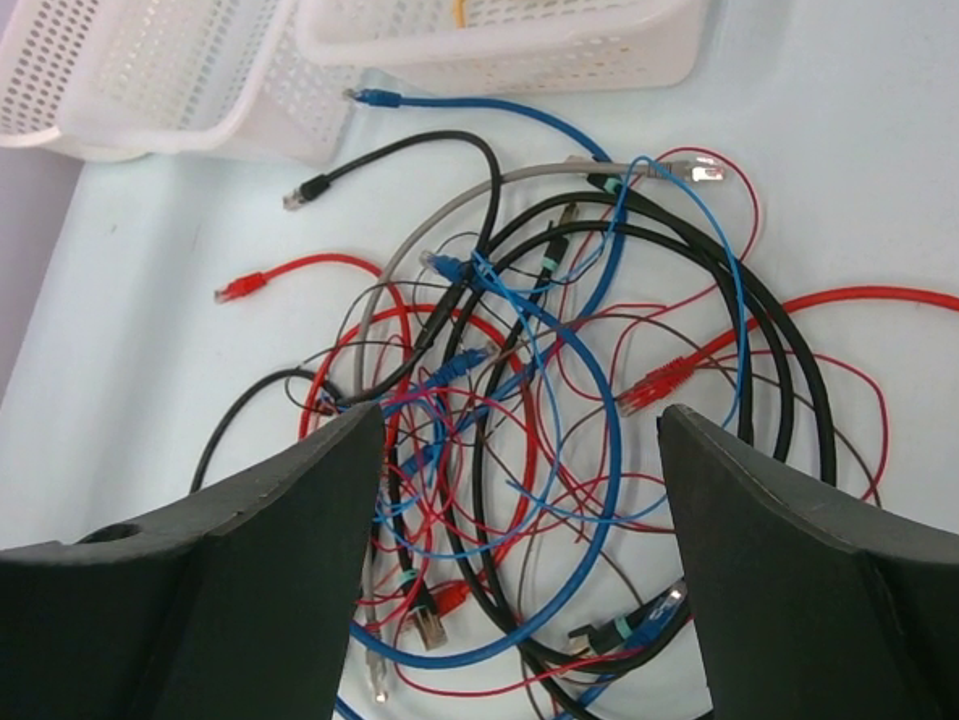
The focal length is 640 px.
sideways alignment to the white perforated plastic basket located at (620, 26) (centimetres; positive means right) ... +4.4
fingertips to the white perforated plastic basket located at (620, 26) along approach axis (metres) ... 0.205
